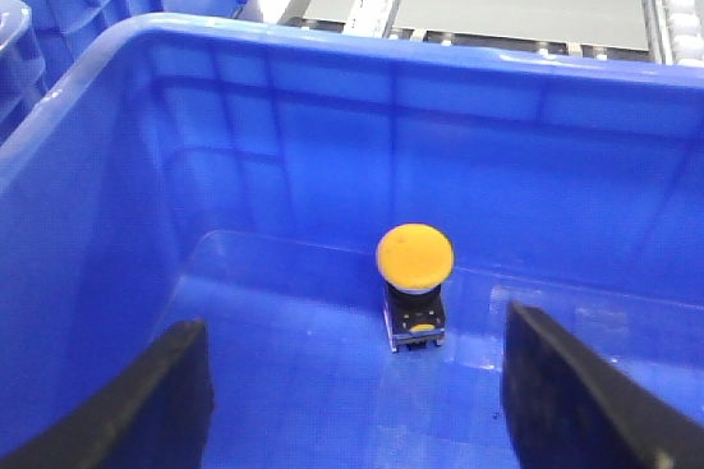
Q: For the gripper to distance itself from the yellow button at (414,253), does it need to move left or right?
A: Left.
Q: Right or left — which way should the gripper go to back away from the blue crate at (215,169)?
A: Right.
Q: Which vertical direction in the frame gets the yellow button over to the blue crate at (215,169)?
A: Up.
